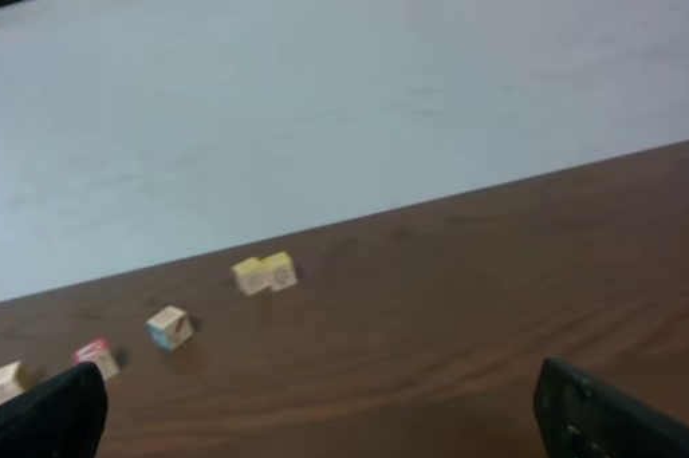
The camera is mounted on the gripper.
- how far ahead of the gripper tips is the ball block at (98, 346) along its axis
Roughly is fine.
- 27 centimeters.
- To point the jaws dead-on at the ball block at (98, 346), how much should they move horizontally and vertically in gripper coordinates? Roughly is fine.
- Left by 21 centimeters / down by 20 centimeters.
